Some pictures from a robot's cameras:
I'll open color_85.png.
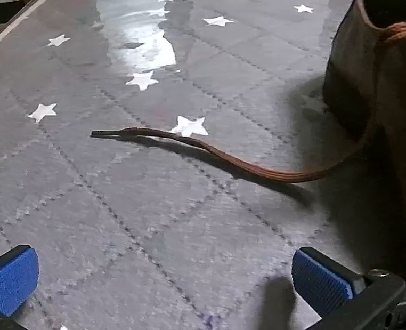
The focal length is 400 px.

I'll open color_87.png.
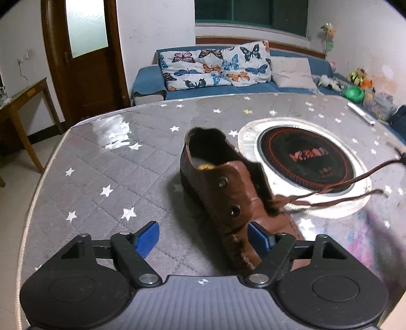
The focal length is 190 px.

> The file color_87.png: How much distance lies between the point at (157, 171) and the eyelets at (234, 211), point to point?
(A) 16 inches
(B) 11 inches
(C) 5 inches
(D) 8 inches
D
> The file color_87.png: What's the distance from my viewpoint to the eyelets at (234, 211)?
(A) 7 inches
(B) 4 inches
A
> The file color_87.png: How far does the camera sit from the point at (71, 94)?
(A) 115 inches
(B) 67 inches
B
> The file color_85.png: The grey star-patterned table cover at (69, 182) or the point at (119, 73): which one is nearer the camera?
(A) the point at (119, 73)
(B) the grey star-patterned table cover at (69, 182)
B
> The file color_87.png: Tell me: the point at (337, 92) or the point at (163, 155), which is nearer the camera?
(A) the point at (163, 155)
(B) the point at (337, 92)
A
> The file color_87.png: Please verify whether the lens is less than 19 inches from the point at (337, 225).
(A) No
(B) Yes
B
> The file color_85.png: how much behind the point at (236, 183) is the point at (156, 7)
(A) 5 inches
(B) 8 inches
B
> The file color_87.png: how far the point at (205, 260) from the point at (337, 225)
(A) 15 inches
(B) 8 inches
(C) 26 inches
B
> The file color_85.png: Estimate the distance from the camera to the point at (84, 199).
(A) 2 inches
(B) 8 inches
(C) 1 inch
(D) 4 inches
B
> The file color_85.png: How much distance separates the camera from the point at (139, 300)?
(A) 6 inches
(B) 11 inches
A
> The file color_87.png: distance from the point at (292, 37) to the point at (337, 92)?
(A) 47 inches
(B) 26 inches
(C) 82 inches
A
